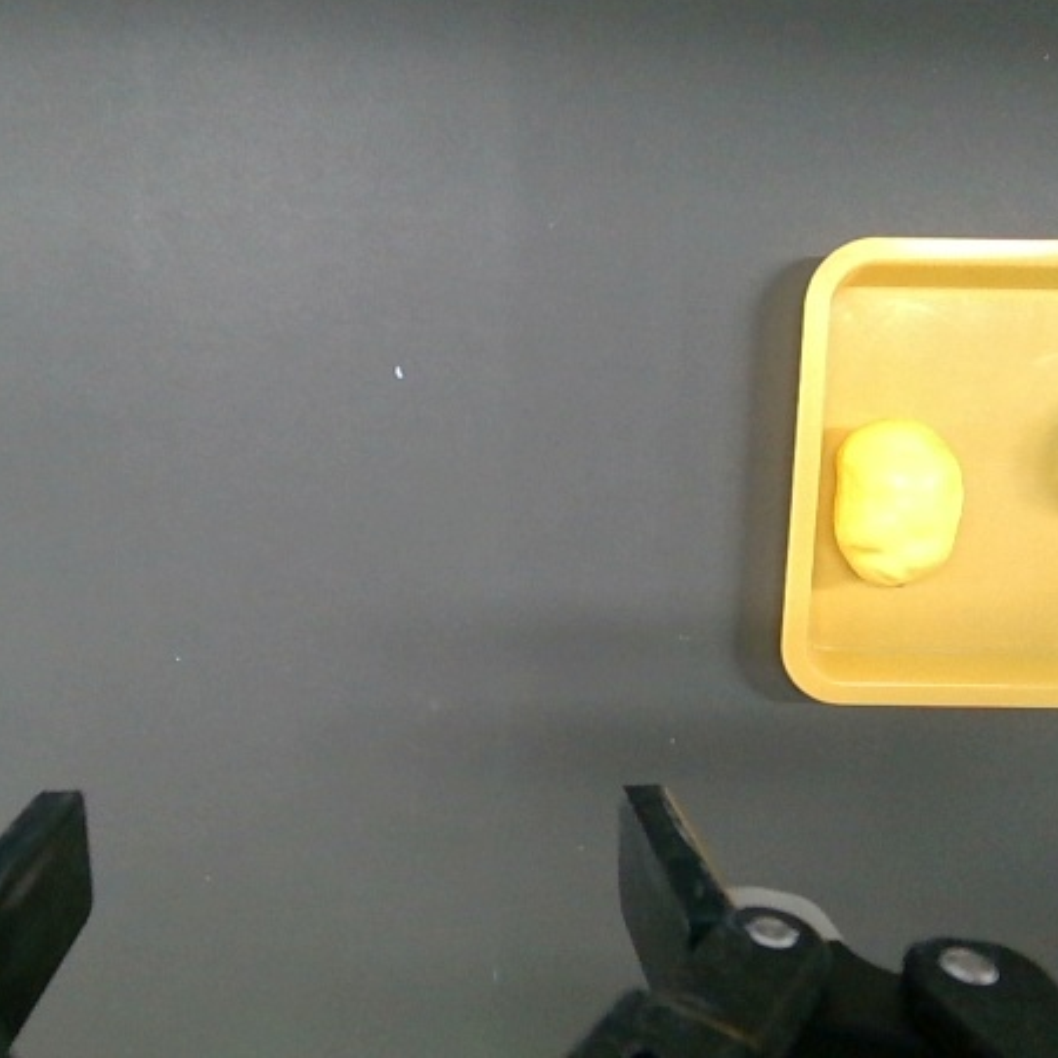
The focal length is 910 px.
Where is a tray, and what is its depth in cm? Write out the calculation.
Location: (1005, 342)
Endpoints: (970, 703), (978, 240)
Span in pixels = √((978 - 970)² + (703 - 240)²) = 463 px
True span ≈ 26.2 cm
Depth = focal length · true span / span in pixels = 910 · 26.2 / 463 = 51.5 cm
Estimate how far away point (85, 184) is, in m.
0.525
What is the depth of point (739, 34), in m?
0.507
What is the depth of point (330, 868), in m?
0.577
